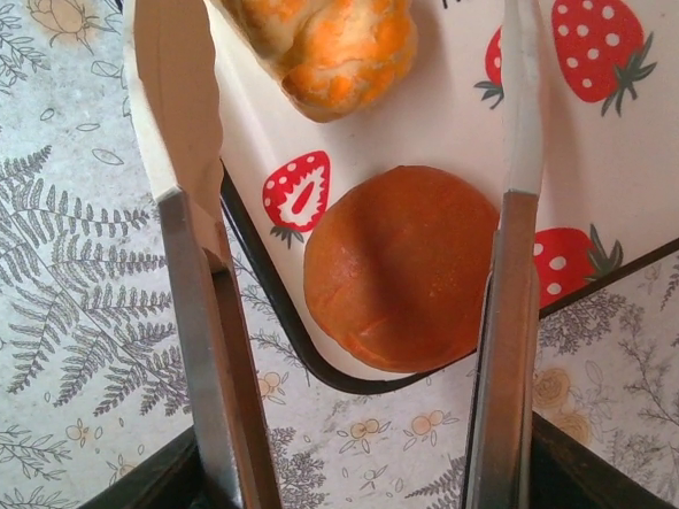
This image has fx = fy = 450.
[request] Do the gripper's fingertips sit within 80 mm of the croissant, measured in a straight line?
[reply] Nope.
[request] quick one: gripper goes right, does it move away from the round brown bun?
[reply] Nope.
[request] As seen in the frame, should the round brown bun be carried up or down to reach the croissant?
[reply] Up.
